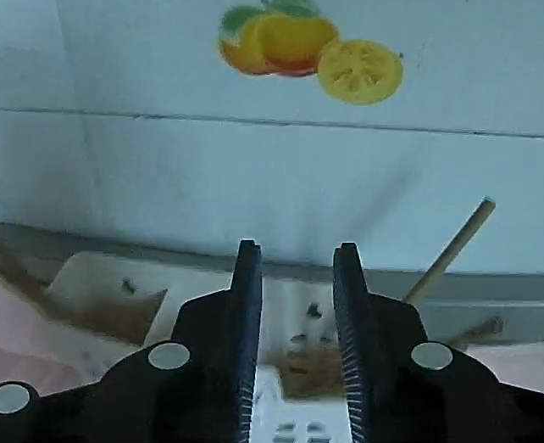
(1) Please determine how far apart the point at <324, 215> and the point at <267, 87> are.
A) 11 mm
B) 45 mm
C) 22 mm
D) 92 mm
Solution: D
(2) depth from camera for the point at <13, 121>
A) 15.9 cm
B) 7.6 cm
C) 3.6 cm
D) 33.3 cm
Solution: D
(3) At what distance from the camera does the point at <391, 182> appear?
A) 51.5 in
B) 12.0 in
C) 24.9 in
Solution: B
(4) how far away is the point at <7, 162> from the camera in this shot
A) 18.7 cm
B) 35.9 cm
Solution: B
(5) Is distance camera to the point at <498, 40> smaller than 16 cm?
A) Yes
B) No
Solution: B
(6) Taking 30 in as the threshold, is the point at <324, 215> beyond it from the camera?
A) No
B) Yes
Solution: A
